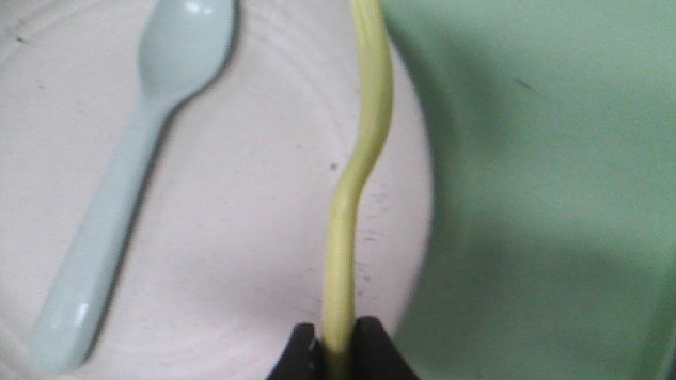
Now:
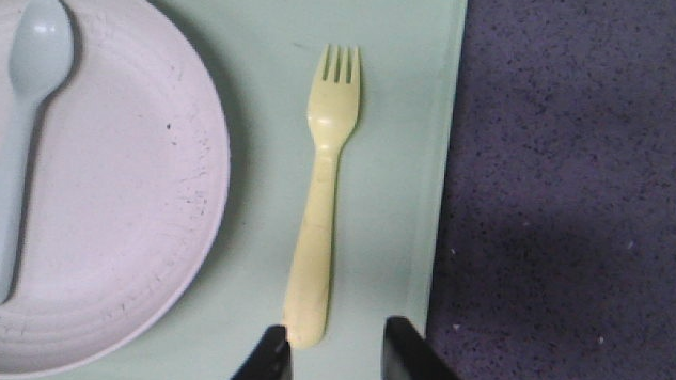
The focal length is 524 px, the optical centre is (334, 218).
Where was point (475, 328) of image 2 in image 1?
out of view
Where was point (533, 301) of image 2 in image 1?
out of view
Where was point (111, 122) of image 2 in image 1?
[259, 147]
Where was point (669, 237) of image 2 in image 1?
out of view
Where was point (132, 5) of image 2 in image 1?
out of view
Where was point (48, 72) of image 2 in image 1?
[191, 66]
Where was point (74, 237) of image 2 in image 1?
[184, 292]
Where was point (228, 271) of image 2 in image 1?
hidden
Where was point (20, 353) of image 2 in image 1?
out of view
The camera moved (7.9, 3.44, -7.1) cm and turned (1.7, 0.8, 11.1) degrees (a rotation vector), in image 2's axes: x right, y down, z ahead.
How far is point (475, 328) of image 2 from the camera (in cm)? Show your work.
In image 1: out of view, so can't triangulate
Depth ≈ 26.8 cm
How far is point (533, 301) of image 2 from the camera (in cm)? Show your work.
In image 1: out of view, so can't triangulate
Depth ≈ 26.9 cm
